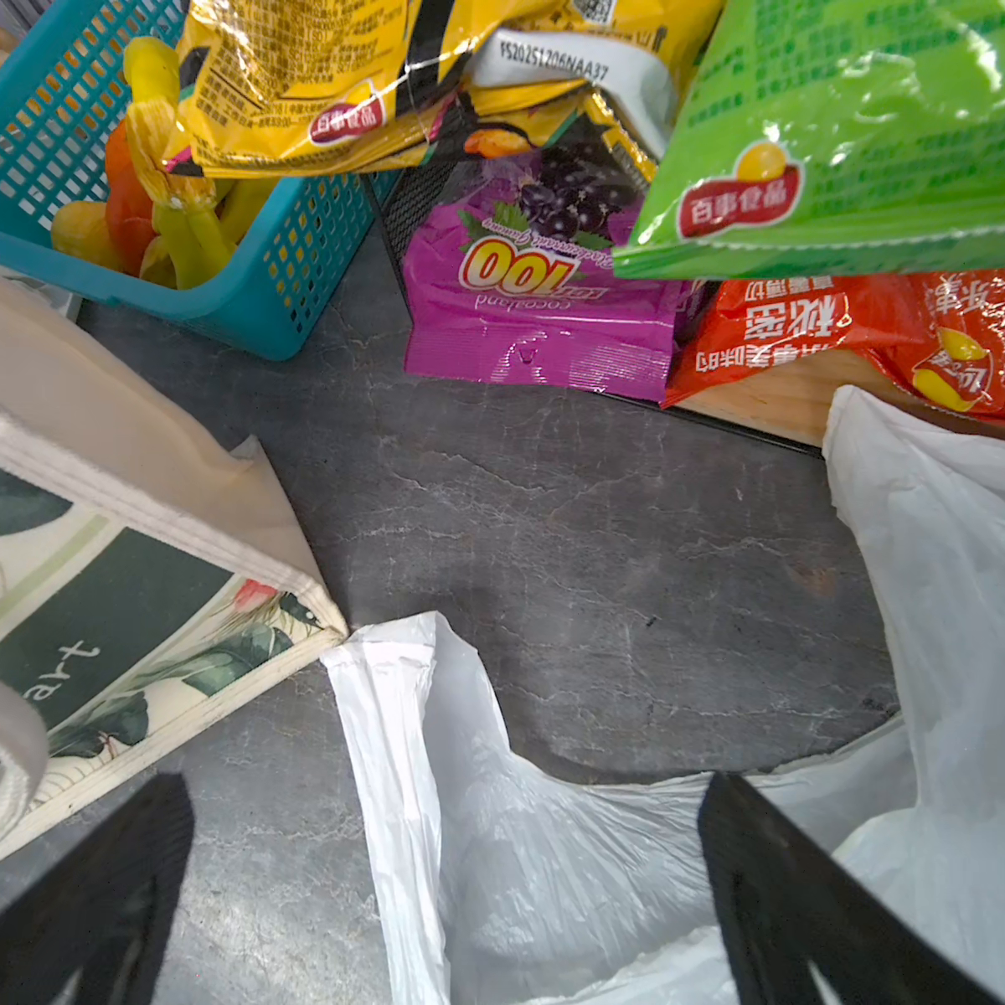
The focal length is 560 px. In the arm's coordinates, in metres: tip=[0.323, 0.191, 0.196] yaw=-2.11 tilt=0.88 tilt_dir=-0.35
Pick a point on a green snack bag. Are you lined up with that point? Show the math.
Green snack bag: at (912, 134)
Spot straight below the gripper: (522, 762)
Error right in the image ≈ 0.088 m
Error up in the image ≈ 0.100 m
Image right, in the arm's axes = (cos(yaw), sin(yaw)) = (cos(-2.11), sin(-2.11)) = (-0.513, -0.858)
Image up, in the arm's axes = (-sin(yaw), cos(yaw)) = (0.858, -0.513)
Move = error right * image right + error up * image up = 0.088 * (-0.513, -0.858) + 0.100 * (0.858, -0.513) = (0.041, -0.127) m
Target = tip + move = (0.323, 0.191) + (0.041, -0.127) = (0.364, 0.064) m
Distance to move = sqrt(0.041^2 + (-0.127)^2) = 0.133 m
Lined up (within 0.02 m)? 0.133 >= 0.02, so no
